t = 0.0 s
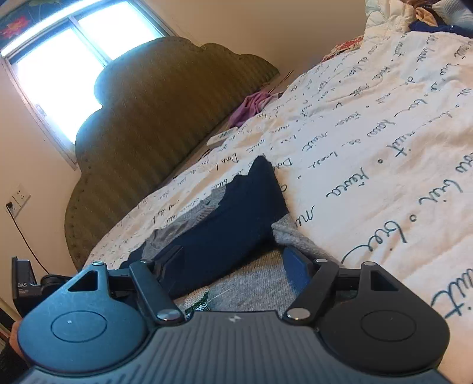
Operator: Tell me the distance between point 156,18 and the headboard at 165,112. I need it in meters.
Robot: That's roughly 0.91m.
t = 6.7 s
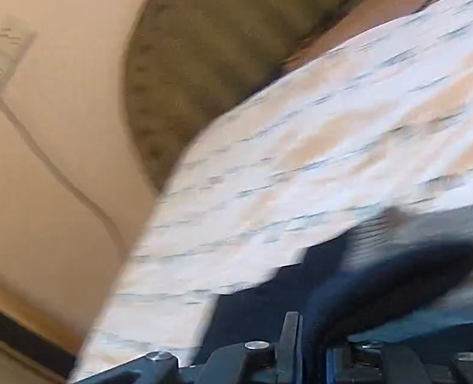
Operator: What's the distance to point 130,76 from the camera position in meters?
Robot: It's 0.94m away.
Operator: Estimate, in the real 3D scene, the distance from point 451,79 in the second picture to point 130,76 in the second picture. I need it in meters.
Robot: Around 0.75m, point to point.
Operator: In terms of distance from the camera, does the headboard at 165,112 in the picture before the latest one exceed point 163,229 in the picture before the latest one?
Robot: yes
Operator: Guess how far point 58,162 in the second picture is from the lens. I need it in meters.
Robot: Its depth is about 0.99m.
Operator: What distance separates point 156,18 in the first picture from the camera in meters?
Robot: Roughly 1.19m from the viewpoint.
